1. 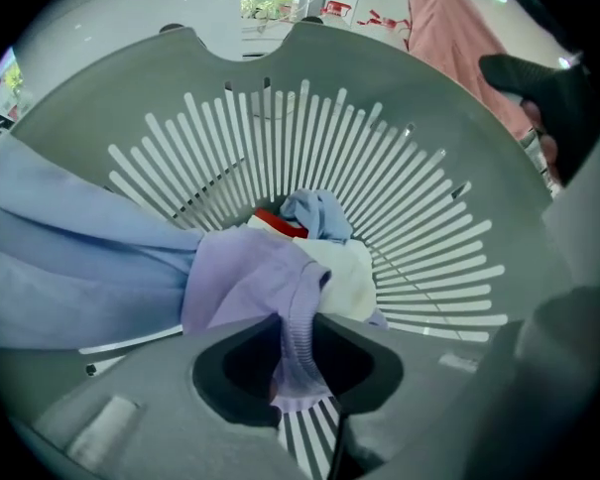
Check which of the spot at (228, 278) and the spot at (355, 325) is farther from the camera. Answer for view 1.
I think the spot at (228, 278).
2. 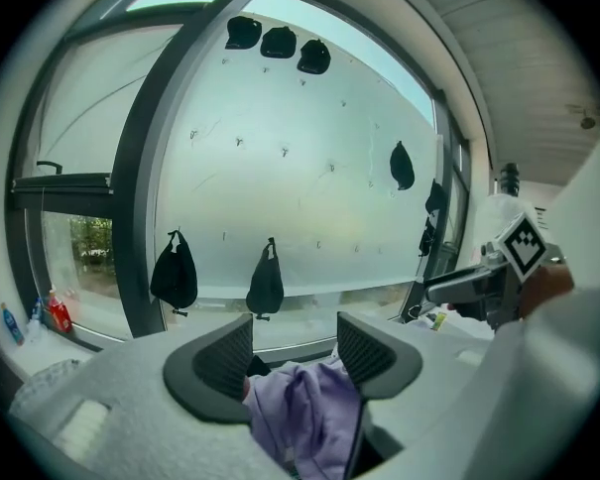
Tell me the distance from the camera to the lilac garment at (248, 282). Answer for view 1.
About 126 mm from the camera.
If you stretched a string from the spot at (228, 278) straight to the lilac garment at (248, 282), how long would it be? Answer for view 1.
approx 24 mm
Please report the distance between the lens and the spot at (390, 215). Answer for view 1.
About 187 mm from the camera.
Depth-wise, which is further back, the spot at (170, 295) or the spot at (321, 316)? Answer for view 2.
The spot at (321, 316), I'd say.
